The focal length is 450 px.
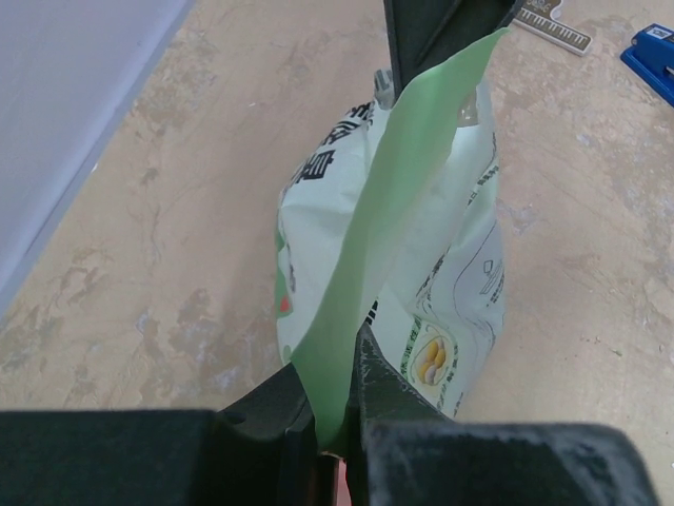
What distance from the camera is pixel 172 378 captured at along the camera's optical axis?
407 millimetres

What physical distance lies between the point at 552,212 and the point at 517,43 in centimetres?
21.3

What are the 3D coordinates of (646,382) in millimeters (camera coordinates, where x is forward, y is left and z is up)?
(342, -249, -104)

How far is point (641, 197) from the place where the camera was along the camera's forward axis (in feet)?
1.32

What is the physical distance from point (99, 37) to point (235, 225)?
0.27 m

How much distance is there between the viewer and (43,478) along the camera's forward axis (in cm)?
3.2

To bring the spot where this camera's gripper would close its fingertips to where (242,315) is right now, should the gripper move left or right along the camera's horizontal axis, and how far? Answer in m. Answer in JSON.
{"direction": "left", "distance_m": 0.089}

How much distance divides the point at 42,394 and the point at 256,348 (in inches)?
7.77

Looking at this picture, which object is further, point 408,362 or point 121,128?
point 121,128

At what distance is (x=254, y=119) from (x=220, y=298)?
205 millimetres

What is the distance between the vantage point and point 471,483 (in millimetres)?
30

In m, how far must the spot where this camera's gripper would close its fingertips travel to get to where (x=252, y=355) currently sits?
0.27

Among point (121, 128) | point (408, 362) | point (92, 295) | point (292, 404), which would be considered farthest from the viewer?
point (121, 128)

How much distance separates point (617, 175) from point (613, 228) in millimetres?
58

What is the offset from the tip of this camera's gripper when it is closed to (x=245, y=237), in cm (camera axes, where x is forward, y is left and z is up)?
(30.2, 9.2, 4.1)

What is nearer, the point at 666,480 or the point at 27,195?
the point at 666,480

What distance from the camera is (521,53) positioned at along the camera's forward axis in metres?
0.49

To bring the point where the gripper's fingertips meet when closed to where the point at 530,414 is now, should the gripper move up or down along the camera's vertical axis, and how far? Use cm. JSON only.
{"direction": "down", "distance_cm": 10.3}

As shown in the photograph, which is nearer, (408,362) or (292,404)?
(292,404)

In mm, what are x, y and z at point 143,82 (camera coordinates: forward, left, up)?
(554, 228, 202)

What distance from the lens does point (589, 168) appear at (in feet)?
1.38

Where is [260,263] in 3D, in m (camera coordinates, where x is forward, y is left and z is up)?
(0.437, 0.072, -0.010)

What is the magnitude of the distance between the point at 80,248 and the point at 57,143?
12.2 cm

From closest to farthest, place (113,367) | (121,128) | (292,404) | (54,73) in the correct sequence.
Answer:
(292,404) → (113,367) → (54,73) → (121,128)

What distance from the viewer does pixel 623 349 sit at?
13.96 inches

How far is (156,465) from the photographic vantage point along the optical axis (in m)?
0.03

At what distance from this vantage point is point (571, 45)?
0.48m
